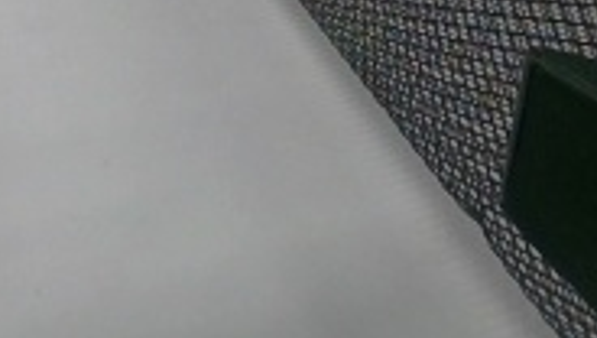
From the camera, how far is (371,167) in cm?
20.8

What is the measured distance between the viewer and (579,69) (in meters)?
0.10

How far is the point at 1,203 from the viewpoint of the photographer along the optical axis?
0.18 metres

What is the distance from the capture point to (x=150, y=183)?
190 millimetres

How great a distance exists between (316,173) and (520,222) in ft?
0.32

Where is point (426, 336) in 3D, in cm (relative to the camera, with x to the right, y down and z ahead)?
(2.9, 3.9, 17.7)

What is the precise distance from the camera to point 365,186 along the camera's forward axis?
0.668 ft

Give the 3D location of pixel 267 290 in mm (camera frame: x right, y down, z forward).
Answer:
(-8, 30, 176)

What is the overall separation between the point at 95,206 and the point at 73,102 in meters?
0.04

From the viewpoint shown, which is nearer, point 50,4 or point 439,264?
point 439,264

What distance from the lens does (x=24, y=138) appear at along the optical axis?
0.19m

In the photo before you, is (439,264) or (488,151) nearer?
(439,264)

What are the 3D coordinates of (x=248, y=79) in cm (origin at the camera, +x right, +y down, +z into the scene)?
(-1.7, -2.8, 22.3)

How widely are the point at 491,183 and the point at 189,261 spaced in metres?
0.09

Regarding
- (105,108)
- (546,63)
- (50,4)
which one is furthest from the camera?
(50,4)

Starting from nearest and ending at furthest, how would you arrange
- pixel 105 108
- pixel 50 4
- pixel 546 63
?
pixel 546 63 < pixel 105 108 < pixel 50 4

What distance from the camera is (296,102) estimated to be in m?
0.22

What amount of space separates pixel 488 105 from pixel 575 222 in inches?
5.42

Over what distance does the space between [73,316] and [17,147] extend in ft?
0.18

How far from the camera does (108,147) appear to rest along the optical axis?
7.67 inches

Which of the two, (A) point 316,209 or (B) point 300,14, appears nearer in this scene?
(A) point 316,209

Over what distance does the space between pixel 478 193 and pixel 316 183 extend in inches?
1.78

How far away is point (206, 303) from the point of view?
171 millimetres
